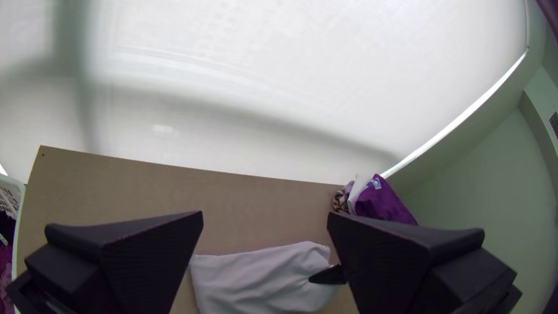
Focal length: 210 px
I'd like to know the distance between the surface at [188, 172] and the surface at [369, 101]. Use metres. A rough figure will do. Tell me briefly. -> Approximately 0.53 m.
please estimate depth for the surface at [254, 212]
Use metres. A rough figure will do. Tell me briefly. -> Depth: 0.52 m.
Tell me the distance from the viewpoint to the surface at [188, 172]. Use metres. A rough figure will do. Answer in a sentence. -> I'd say 0.48 m.
